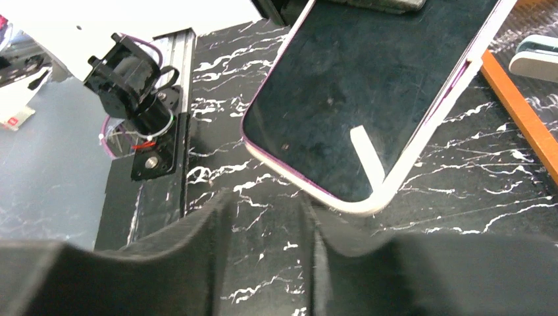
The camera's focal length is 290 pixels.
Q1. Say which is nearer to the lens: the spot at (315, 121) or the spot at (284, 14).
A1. Going with the spot at (315, 121).

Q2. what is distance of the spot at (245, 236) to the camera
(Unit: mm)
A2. I'd estimate 341 millimeters.

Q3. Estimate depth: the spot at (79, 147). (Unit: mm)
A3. 499 millimeters or so.

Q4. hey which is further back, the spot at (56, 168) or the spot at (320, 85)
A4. The farther one is the spot at (56, 168).

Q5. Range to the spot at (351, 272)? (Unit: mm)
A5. Looks like 61 millimeters.

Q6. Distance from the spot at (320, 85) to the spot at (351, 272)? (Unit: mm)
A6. They're about 79 millimeters apart.

